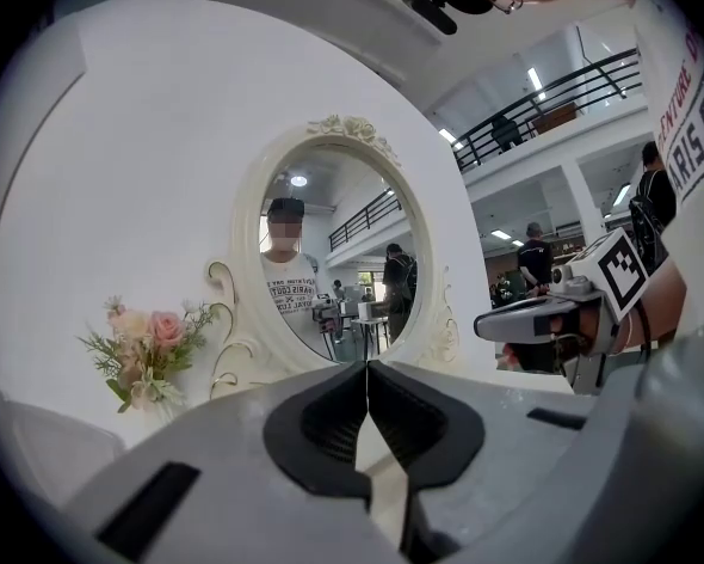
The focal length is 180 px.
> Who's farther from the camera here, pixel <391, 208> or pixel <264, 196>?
pixel <391, 208>
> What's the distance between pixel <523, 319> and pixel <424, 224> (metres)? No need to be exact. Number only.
0.46
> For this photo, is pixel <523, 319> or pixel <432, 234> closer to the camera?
pixel <523, 319>
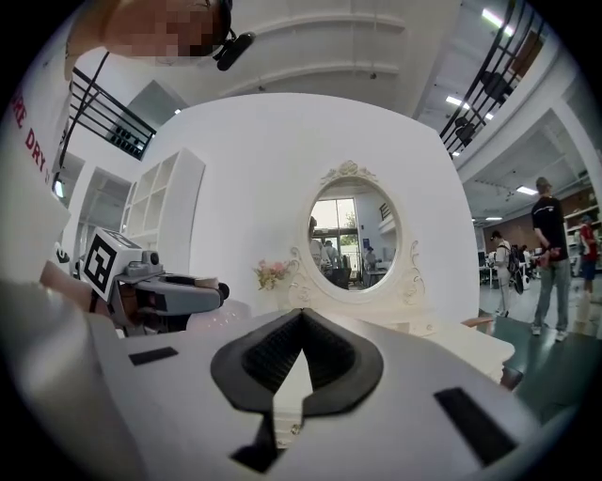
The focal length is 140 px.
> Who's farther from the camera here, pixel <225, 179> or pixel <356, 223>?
pixel <225, 179>
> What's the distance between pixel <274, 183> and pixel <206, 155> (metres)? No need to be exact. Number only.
0.86
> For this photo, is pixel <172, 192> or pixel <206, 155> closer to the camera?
pixel <172, 192>
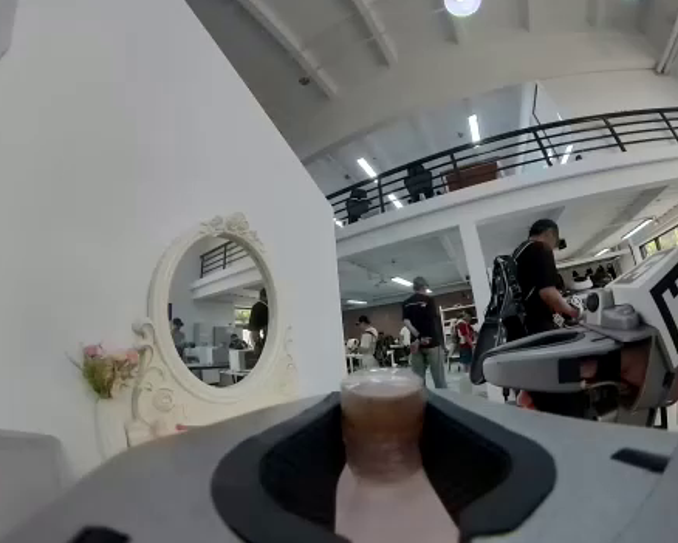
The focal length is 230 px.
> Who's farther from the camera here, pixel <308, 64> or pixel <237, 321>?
pixel <308, 64>
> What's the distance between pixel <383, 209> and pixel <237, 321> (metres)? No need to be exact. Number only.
3.26
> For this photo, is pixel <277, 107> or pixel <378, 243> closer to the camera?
pixel <378, 243>
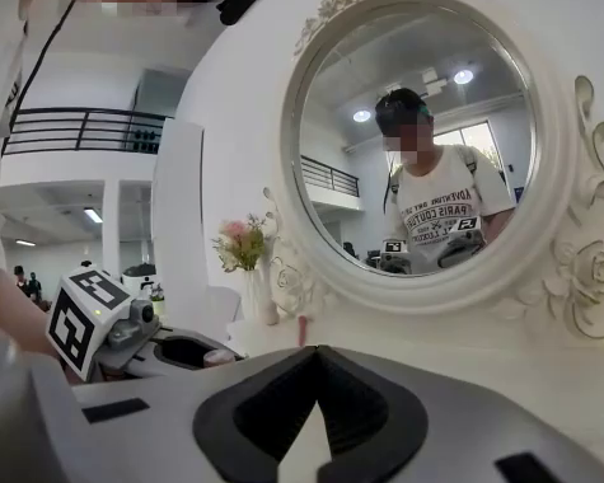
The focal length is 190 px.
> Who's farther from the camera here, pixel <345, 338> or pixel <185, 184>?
pixel <185, 184>
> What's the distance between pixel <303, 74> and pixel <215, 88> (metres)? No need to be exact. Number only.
0.96
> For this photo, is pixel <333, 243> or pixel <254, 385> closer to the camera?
pixel <254, 385>
